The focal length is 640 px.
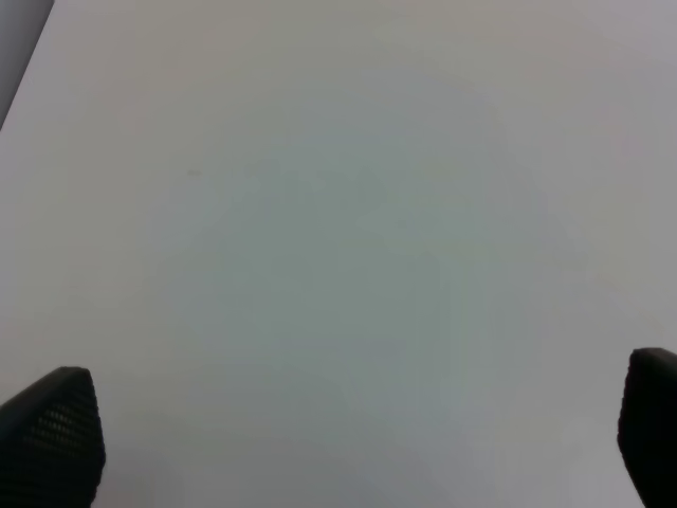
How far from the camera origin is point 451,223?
435mm

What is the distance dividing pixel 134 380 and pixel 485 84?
334 mm

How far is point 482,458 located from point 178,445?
0.166 m

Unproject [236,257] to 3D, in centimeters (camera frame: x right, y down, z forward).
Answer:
(-6.9, 0.1, 42.2)

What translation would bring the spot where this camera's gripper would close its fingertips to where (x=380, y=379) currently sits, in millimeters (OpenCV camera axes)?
(19, 44, 257)

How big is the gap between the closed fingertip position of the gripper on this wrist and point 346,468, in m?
0.246

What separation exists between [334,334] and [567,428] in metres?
0.141

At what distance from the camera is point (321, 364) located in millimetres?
382

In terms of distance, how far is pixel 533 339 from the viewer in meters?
0.389

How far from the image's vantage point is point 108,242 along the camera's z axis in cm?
42.9

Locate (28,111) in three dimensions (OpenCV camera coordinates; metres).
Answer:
(-0.238, -0.109, 0.493)

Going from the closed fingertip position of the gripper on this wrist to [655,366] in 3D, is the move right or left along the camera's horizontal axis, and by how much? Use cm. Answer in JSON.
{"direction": "right", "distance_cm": 4.8}

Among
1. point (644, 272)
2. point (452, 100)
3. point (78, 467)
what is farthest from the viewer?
point (452, 100)

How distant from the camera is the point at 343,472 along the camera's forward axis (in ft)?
1.144

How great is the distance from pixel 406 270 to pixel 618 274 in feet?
0.438

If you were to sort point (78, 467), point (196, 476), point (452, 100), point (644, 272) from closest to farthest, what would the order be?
1. point (78, 467)
2. point (196, 476)
3. point (644, 272)
4. point (452, 100)

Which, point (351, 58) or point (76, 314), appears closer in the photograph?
point (76, 314)

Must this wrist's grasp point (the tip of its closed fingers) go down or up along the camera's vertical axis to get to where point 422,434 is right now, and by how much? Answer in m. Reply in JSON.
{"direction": "down", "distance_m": 0.071}

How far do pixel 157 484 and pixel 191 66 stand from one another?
323 mm

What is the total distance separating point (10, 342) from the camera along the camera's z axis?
1.284ft

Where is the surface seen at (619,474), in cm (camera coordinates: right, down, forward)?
(14.8, 11.7, 34.7)

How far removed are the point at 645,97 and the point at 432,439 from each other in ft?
1.037

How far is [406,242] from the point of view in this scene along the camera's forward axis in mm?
427

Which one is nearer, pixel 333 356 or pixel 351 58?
pixel 333 356

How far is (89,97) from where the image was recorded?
0.500 metres

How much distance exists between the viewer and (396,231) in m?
0.432

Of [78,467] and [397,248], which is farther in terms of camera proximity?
[397,248]
